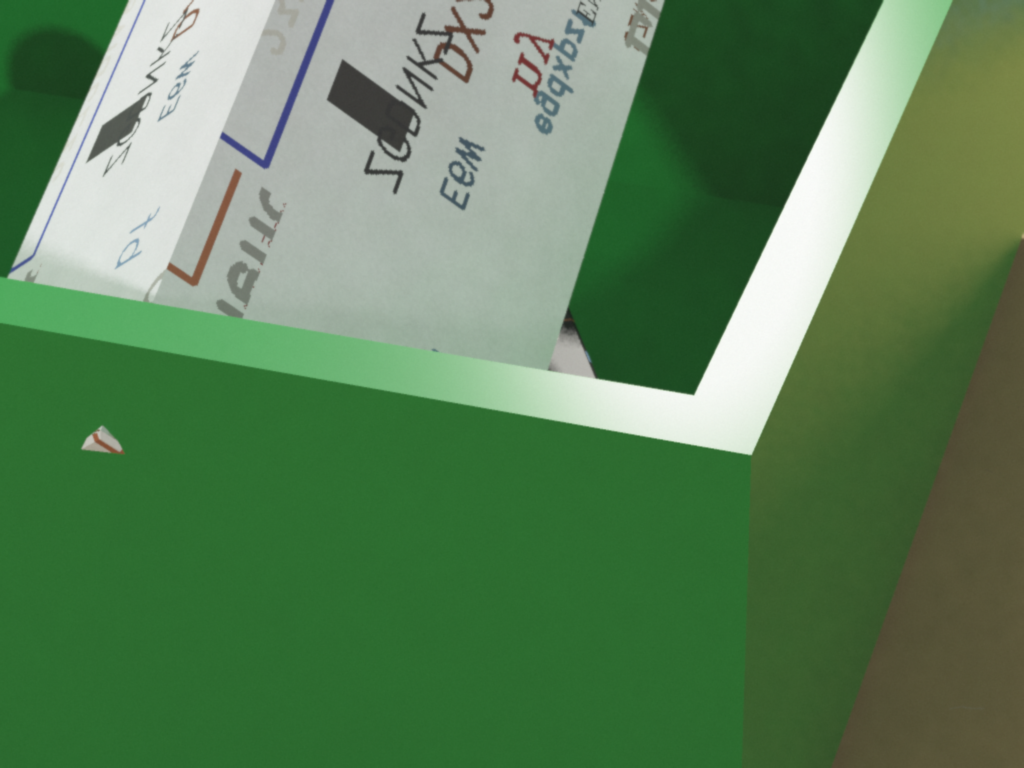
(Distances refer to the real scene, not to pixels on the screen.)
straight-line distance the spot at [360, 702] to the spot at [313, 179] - 89 mm
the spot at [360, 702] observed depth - 501 mm
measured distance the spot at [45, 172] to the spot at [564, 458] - 311 mm
